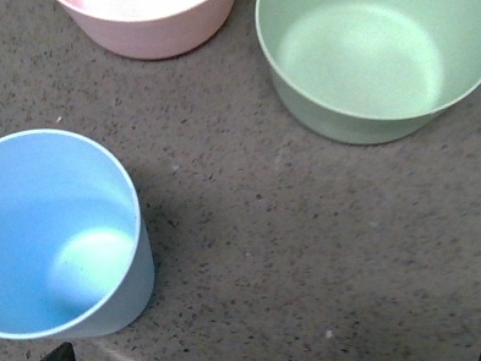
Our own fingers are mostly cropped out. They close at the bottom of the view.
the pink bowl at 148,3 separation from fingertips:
10.5 inches
